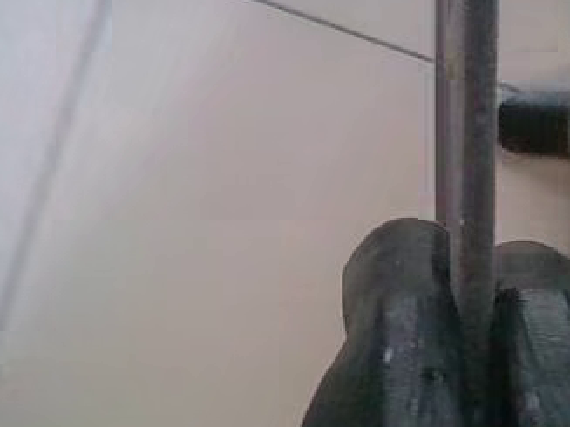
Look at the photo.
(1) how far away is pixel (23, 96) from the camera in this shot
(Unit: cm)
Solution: About 83 cm
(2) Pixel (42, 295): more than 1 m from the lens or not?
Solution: No
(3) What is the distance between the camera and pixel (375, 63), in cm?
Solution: About 74 cm
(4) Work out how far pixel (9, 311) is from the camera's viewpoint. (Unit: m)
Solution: About 0.86 m
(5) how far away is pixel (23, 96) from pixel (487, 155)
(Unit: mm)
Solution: About 822 mm
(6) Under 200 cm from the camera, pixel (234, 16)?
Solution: Yes
